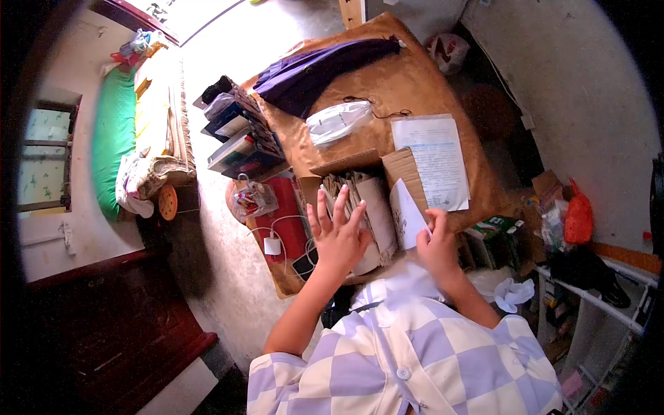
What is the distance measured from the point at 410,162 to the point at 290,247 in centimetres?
46.0

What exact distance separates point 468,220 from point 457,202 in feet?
0.282

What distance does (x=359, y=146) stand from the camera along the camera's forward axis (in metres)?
0.633

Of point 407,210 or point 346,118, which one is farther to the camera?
point 346,118

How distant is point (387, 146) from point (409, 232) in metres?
0.317

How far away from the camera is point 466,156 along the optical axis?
1.927 ft

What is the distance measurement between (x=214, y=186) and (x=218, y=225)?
323mm

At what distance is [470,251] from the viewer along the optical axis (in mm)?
1089

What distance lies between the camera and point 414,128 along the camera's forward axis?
2.005 feet

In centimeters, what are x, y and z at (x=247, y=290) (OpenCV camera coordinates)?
(-82.4, 72.0, 159.1)

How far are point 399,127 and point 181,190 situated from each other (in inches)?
69.59

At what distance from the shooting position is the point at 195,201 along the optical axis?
1.561 m

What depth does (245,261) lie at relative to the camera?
1558mm

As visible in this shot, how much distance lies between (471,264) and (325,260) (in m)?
1.119

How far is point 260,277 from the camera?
157.1 cm

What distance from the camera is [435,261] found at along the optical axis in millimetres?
318

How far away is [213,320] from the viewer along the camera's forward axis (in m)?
1.701

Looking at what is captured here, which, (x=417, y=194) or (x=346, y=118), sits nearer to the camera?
(x=417, y=194)

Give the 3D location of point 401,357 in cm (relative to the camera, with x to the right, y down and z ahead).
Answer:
(6.2, 16.2, 18.1)

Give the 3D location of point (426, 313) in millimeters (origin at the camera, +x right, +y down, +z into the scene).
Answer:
(107, 136, 234)
